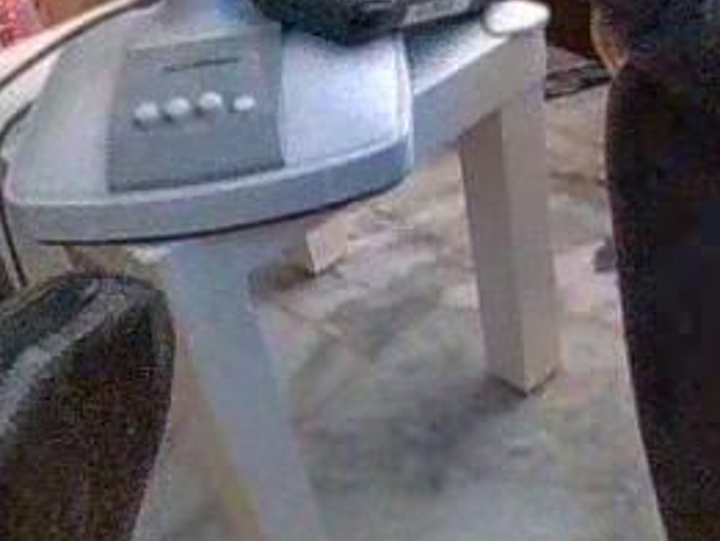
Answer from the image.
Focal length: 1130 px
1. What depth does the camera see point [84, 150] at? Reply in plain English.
Around 67 cm.
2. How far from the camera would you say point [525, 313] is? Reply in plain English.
Depth: 94 cm.
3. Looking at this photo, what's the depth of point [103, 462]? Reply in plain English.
Its depth is about 9 cm.
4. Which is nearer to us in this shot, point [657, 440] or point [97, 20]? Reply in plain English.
Point [657, 440], I think.
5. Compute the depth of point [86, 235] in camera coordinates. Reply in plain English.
Looks like 65 cm.
